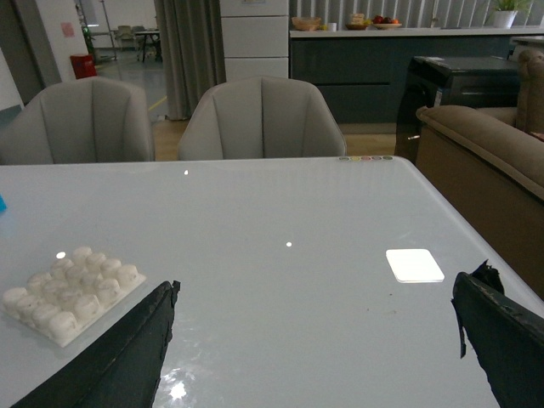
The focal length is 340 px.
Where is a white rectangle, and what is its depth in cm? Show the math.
Location: (412, 265)
Opposite edges: (390, 266), (438, 266)
Size in the image = 438 − 390 = 48 px
Real size ≈ 7.3 cm
Distance = focal length × real size ÷ size in the image = 340 × 7.3 ÷ 48 = 51.7 cm
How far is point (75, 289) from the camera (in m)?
0.422
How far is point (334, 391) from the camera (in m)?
0.346
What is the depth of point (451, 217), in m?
0.636
